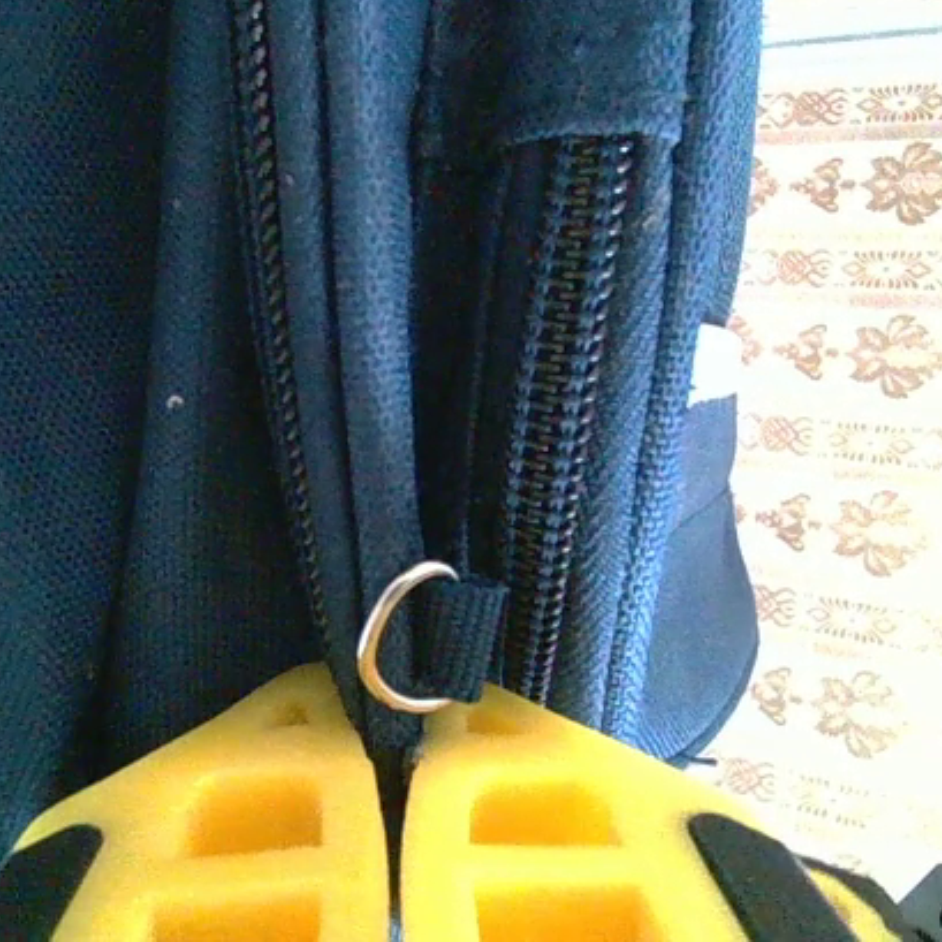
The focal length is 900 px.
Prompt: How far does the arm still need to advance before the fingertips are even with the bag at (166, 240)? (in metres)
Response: About 0.008 metres.

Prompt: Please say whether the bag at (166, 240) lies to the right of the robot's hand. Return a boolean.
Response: False

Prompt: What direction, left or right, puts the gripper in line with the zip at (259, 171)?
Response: The answer is left.

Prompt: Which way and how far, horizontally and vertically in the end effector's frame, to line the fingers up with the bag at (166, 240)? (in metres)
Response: The gripper should go 0.020 metres to the left and 0.049 metres up.

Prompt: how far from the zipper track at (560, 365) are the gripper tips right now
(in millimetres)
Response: About 42 millimetres.

